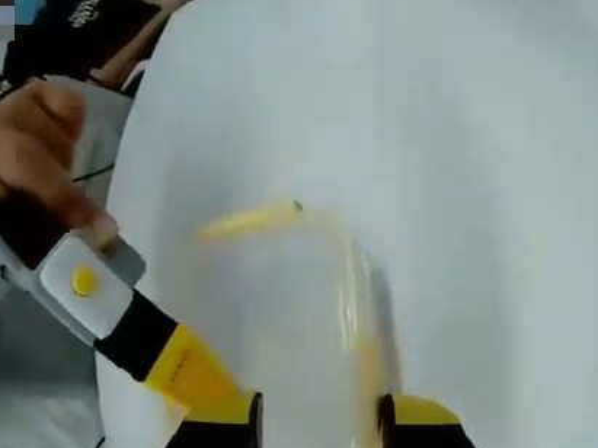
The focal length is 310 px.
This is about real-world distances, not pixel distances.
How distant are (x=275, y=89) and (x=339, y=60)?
6.6cm

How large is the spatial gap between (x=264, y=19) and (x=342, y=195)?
0.291 m

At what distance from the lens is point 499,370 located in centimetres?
13.7

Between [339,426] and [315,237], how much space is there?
0.419 feet

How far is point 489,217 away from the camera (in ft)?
0.552

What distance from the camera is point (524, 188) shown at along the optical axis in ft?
0.536

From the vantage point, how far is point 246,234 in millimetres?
235

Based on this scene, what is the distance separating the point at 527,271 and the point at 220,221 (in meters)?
0.229

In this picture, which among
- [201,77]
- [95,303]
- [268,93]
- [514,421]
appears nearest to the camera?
[95,303]

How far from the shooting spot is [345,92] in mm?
243

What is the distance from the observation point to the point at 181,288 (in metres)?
0.248

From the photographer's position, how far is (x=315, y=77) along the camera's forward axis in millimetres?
262

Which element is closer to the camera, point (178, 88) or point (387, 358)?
point (387, 358)

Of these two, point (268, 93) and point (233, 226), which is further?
point (268, 93)

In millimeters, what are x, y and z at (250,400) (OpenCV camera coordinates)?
(-17, 61, 93)

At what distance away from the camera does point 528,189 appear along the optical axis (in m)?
0.162

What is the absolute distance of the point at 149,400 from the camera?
229 millimetres

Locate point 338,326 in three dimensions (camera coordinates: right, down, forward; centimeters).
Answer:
(2.5, 6.5, 18.6)

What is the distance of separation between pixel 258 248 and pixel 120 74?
2.502 ft

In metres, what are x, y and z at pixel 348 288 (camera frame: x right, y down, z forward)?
(0.031, 0.041, 0.190)

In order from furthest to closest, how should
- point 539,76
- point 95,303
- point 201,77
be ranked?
point 201,77 → point 539,76 → point 95,303

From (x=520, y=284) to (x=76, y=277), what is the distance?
21.4cm

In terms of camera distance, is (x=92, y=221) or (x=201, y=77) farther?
(x=201, y=77)
